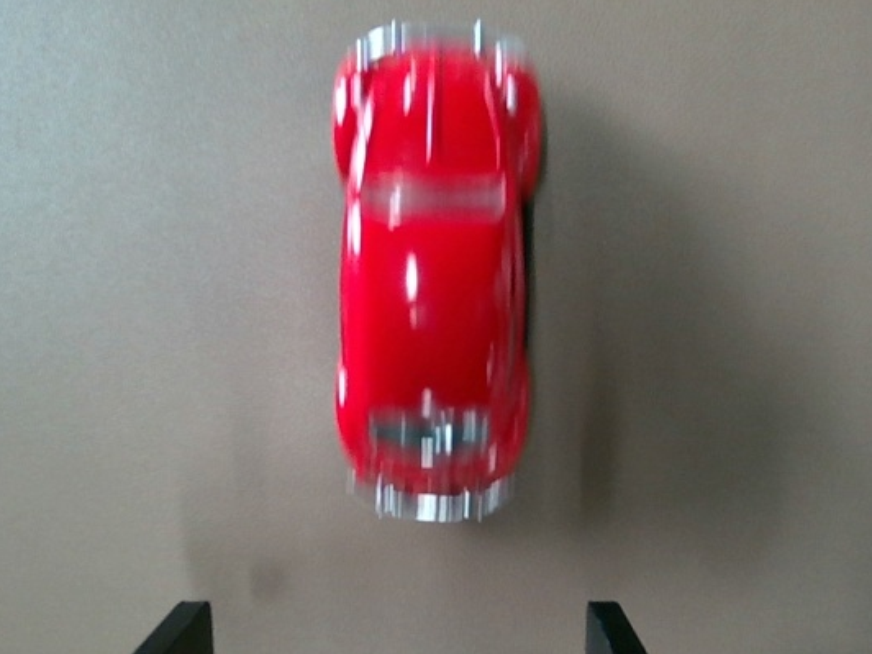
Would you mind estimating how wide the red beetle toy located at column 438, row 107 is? Roughly 0.037 metres
